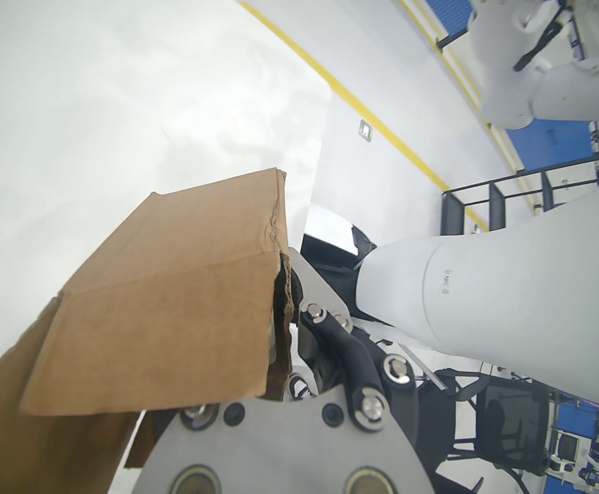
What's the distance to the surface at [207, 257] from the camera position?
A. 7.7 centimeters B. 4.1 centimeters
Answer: A
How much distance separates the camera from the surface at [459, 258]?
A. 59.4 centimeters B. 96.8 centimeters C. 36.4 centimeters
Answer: C
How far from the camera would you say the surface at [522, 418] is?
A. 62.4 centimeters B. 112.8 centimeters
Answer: B
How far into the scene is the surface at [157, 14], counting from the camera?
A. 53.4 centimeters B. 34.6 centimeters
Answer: B
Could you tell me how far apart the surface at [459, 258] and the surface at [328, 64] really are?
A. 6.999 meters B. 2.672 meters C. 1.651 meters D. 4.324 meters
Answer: C
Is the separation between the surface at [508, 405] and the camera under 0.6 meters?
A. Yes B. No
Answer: B
